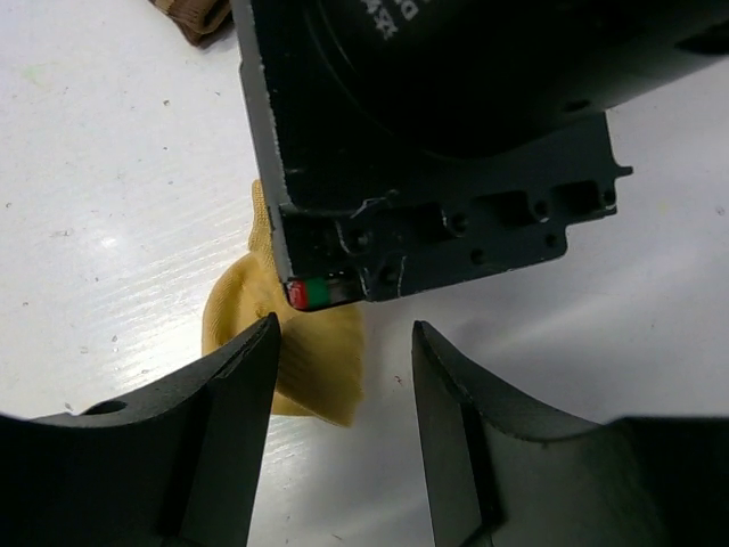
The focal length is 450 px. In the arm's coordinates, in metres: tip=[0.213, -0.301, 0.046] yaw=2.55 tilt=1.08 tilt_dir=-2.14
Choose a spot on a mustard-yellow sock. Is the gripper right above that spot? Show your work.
Mustard-yellow sock: at (322, 342)
Spot straight below the gripper: (345, 329)
Offset right in the image ≈ -0.008 m
Offset up in the image ≈ -0.004 m
Image right, in the arm's axes = (cos(yaw), sin(yaw)) = (cos(2.55), sin(2.55)) = (-0.830, 0.558)
Image up, in the arm's axes = (-sin(yaw), cos(yaw)) = (-0.558, -0.830)
Move = offset right × image right + offset up × image up = -0.008 × (-0.830, 0.558) + (-0.004) × (-0.558, -0.830) = (0.009, -0.001) m
Goal = tip + move = (0.213, -0.301) + (0.009, -0.001) = (0.222, -0.302) m
Length of the move = √(0.009² + (-0.001)²) = 0.009 m
Lined up (within 0.02 m)? 0.009 < 0.02, so yes
